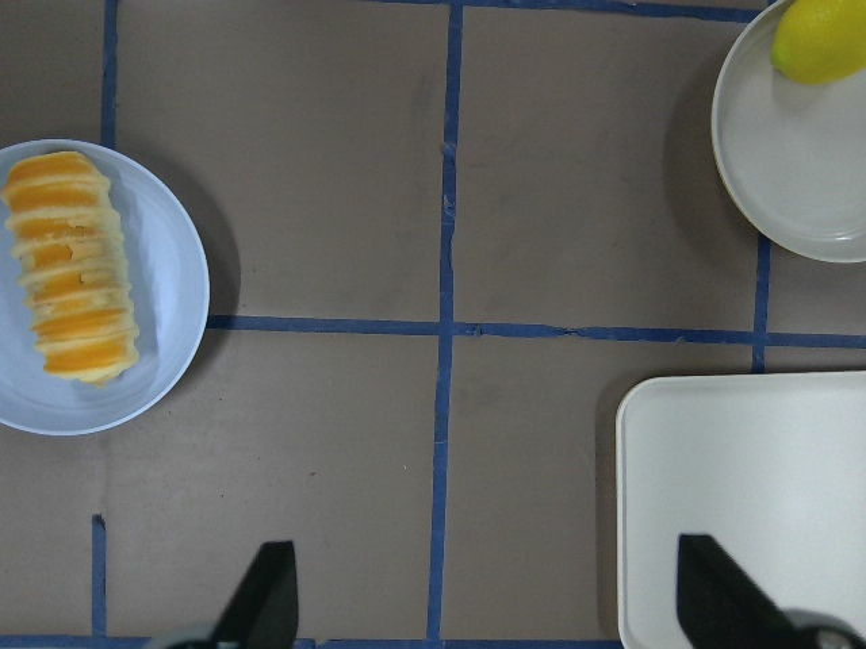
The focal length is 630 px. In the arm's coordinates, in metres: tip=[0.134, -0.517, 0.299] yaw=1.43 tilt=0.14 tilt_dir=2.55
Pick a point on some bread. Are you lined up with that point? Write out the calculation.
Bread: at (64, 222)
Going straight down, the gripper lands at: (431, 411)
Gap right in the image ≈ -0.237 m
Gap up in the image ≈ 0.134 m
Image right, in the arm's axes = (cos(yaw), sin(yaw)) = (cos(1.43), sin(1.43)) = (0.140, 0.990)
Image up, in the arm's axes = (-sin(yaw), cos(yaw)) = (-0.990, 0.140)
Move = gap right · image right + gap up · image up = -0.237 · (0.140, 0.990) + 0.134 · (-0.990, 0.140) = (-0.166, -0.216) m
Target = tip + move = (0.134, -0.517) + (-0.166, -0.216) = (-0.032, -0.733) m
Length of the move = √((-0.166)² + (-0.216)²) = 0.272 m
Lined up (within 0.02 m)? 0.272 ≥ 0.02, so no
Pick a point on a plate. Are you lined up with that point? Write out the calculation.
Plate: at (169, 294)
Going straight down, the gripper lands at: (431, 411)
Gap right in the image ≈ -0.186 m
Gap up in the image ≈ 0.090 m
Image right, in the arm's axes = (cos(yaw), sin(yaw)) = (cos(1.43), sin(1.43)) = (0.140, 0.990)
Image up, in the arm's axes = (-sin(yaw), cos(yaw)) = (-0.990, 0.140)
Move = gap right · image right + gap up · image up = -0.186 · (0.140, 0.990) + 0.090 · (-0.990, 0.140) = (-0.115, -0.172) m
Target = tip + move = (0.134, -0.517) + (-0.115, -0.172) = (0.019, -0.689) m
Length of the move = √((-0.115)² + (-0.172)²) = 0.207 m
Lined up (within 0.02 m)? 0.207 ≥ 0.02, so no
